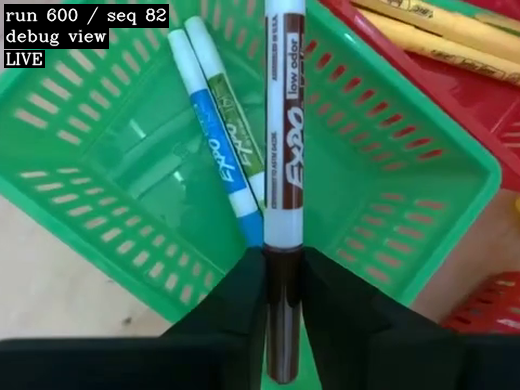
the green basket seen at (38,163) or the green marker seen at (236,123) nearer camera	the green basket
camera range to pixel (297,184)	0.089 metres
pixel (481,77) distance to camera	0.179 metres
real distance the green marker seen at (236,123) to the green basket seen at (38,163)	0.078 metres
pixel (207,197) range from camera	0.161 metres
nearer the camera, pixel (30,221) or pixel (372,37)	pixel (372,37)
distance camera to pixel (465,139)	0.119 metres
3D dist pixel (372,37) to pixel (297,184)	0.062 metres
